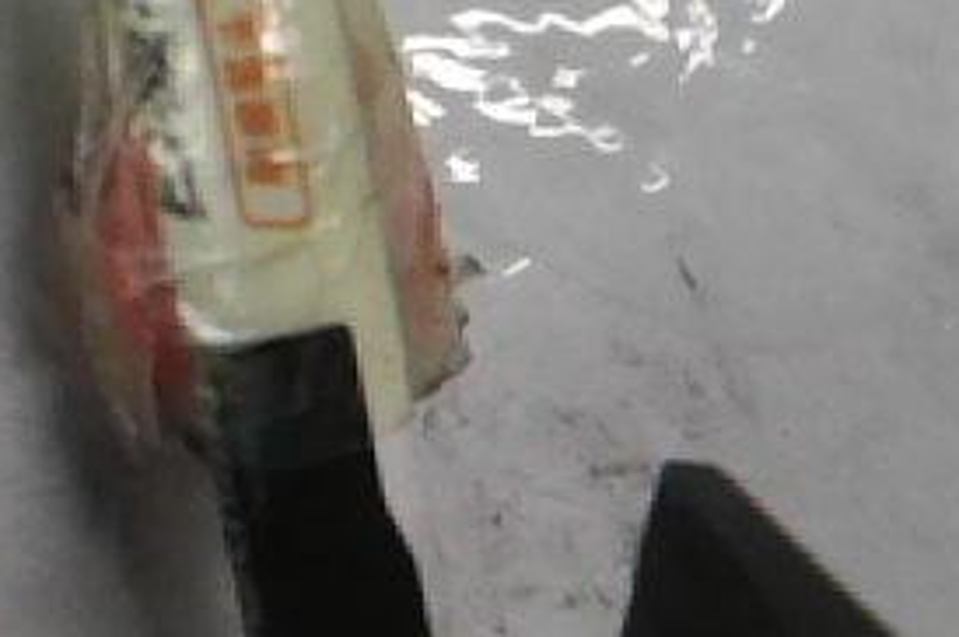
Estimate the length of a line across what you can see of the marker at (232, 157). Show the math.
True span ≈ 2.3 cm
Edge pixels: (76, 180), (412, 132)
Apparent span = √((412 − 76)² + (180 − 132)²) = 339 px
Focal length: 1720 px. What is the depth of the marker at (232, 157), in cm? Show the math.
Distance = focal length × true span ÷ apparent span = 1720 × 2.3 ÷ 339 = 11.7 cm
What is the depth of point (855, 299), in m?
0.180
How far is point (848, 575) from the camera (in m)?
0.177
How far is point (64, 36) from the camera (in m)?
0.136
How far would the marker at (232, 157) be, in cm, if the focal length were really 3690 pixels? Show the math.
Distance = focal length × true span ÷ apparent span = 3690 × 2.3 ÷ 339 = 25.0 cm
